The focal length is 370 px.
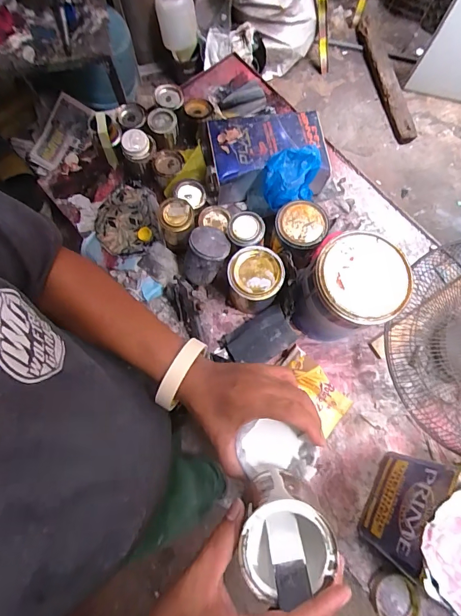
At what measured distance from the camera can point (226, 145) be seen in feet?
2.52

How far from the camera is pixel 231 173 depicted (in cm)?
76.8

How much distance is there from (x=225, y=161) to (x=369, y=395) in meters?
0.57

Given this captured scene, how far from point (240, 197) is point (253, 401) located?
58.8 centimetres

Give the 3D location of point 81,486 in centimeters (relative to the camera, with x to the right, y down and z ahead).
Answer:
(-13.1, 15.6, 33.6)

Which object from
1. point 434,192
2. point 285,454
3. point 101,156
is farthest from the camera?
point 434,192

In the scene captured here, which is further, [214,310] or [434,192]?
[434,192]

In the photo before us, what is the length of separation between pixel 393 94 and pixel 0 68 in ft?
5.57

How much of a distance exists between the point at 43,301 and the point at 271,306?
455mm

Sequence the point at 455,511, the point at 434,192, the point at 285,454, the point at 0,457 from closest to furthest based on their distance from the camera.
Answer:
the point at 0,457 < the point at 285,454 < the point at 455,511 < the point at 434,192

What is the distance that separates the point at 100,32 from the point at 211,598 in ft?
3.83

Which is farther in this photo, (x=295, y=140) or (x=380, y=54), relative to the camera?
(x=380, y=54)

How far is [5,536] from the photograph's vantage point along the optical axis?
0.894ft

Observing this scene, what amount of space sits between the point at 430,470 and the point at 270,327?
1.134 feet

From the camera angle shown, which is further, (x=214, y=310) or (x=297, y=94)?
(x=297, y=94)

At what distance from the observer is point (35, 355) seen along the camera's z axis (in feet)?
1.01

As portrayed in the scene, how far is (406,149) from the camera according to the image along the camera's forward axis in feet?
5.74

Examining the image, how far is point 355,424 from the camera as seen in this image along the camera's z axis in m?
0.78

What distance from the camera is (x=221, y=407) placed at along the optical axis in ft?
1.25

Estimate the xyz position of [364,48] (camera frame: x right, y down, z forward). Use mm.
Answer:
(675, -1311, 1820)

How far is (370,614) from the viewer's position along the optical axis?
51.13 inches

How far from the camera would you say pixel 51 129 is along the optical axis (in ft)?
4.35

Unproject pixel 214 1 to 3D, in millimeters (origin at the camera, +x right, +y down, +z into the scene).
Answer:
(-67, -1267, 1476)
